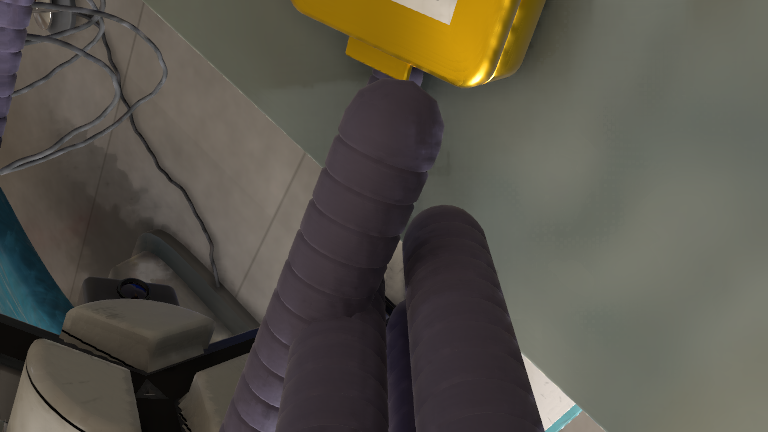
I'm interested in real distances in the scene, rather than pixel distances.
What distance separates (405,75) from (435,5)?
0.97 inches

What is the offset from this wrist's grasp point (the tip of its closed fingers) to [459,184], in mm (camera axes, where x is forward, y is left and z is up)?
(85, -22, 22)

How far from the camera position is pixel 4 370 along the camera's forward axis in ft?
0.575

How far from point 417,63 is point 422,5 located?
1.6 centimetres

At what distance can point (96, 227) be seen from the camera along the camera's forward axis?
2.045m

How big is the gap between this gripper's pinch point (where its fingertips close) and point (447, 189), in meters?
0.093

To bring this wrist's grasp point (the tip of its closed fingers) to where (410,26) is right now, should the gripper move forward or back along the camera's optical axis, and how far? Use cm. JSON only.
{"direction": "forward", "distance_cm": 4.4}

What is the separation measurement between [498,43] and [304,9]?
0.218 feet

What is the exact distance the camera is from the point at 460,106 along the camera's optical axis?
21.7 cm

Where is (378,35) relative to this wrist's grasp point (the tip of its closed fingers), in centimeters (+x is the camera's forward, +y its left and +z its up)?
(5.1, 0.6, 6.5)

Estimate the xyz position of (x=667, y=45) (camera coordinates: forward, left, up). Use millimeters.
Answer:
(176, -78, 47)

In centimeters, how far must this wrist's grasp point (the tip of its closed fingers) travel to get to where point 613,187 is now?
8.8

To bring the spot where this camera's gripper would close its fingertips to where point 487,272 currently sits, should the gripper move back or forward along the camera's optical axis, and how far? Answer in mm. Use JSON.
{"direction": "back", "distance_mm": 32}

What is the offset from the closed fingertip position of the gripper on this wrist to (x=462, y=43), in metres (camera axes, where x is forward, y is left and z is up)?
(0.036, -0.018, 0.058)

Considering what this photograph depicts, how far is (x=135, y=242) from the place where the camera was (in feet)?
6.380

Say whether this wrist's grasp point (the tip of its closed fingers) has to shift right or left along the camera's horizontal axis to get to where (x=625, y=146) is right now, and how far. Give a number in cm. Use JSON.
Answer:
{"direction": "right", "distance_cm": 6.7}

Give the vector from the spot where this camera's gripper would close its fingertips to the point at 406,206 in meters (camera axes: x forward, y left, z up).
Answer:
(-0.035, 0.000, 0.012)

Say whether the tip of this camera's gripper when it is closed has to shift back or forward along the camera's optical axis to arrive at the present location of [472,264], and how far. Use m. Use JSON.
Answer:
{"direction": "back", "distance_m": 0.033}

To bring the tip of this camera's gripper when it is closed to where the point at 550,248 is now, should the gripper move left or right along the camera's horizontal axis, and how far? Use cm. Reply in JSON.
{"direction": "right", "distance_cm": 5.1}

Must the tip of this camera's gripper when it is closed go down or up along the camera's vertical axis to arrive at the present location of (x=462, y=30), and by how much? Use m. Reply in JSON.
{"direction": "up", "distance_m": 0.062}
